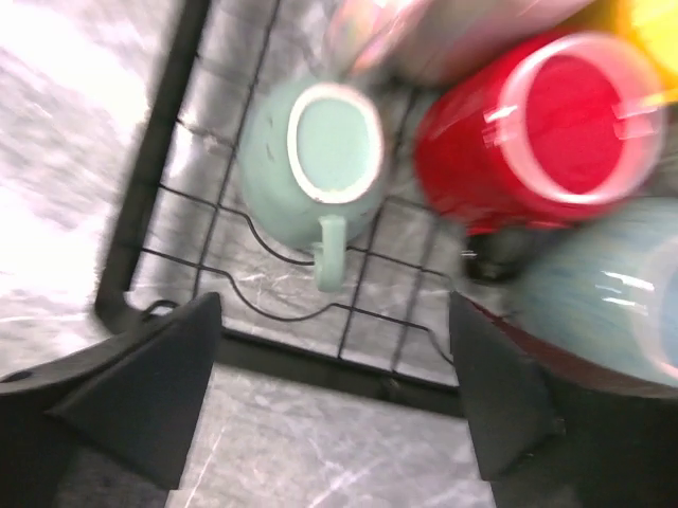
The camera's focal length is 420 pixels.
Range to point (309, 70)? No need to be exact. Roughly 26 cm from the viewpoint.
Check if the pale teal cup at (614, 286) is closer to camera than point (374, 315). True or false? True
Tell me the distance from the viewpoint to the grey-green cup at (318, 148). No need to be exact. The depth is 18 cm.
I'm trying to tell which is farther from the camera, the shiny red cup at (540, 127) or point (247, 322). Point (247, 322), I'd say.
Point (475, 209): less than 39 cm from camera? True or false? True
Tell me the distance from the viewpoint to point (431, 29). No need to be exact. Roughly 19 cm from the viewpoint.
